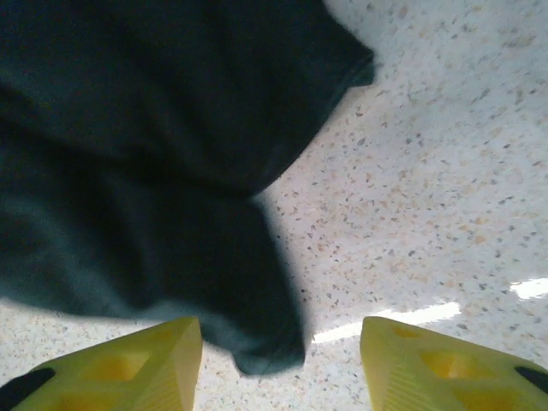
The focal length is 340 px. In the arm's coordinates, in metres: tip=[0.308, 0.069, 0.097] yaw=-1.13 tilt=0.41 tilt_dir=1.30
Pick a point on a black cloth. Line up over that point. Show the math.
Black cloth: at (155, 128)
Spot straight below the gripper: (331, 245)
Error right in the image ~ -0.092 m
Error up in the image ~ 0.060 m
Image right, in the arm's axes = (cos(yaw), sin(yaw)) = (cos(-1.13), sin(-1.13)) = (0.427, -0.904)
Image up, in the arm's axes = (-sin(yaw), cos(yaw)) = (0.904, 0.427)
Move = error right * image right + error up * image up = -0.092 * (0.427, -0.904) + 0.060 * (0.904, 0.427) = (0.015, 0.109) m
Target = tip + move = (0.308, 0.069) + (0.015, 0.109) = (0.323, 0.178) m
Distance to move = sqrt(0.015**2 + 0.109**2) = 0.110 m
Lined up to begin with (within 0.02 m)? 0.110 >= 0.02, so no
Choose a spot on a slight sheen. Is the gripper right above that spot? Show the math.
Slight sheen: at (421, 314)
Spot straight below the gripper: (331, 245)
Error right in the image ~ 0.045 m
Error up in the image ~ -0.033 m
Image right, in the arm's axes = (cos(yaw), sin(yaw)) = (cos(-1.13), sin(-1.13)) = (0.427, -0.904)
Image up, in the arm's axes = (-sin(yaw), cos(yaw)) = (0.904, 0.427)
Move = error right * image right + error up * image up = 0.045 * (0.427, -0.904) + (-0.033) * (0.904, 0.427) = (-0.011, -0.055) m
Target = tip + move = (0.308, 0.069) + (-0.011, -0.055) = (0.297, 0.014) m
Distance to move = sqrt((-0.011)**2 + (-0.055)**2) = 0.056 m
Lined up (within 0.02 m)? 0.056 >= 0.02, so no
